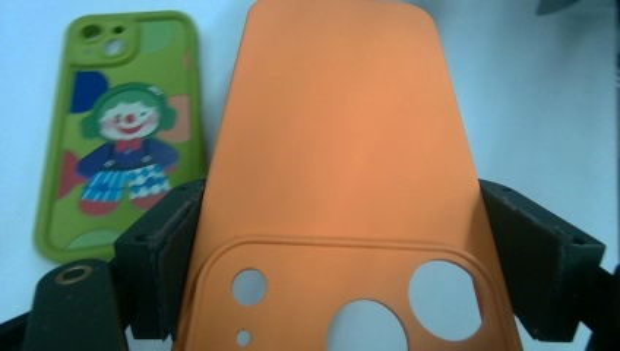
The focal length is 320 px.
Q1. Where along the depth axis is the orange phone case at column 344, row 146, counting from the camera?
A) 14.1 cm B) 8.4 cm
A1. B) 8.4 cm

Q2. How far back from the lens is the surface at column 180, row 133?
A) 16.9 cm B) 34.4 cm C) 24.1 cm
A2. A) 16.9 cm

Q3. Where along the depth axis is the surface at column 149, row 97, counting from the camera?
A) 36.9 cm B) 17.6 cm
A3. B) 17.6 cm

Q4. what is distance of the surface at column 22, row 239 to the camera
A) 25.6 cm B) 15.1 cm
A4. B) 15.1 cm

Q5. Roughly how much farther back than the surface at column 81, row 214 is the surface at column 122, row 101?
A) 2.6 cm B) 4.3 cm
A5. A) 2.6 cm

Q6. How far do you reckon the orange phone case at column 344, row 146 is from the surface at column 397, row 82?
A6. 3.0 cm

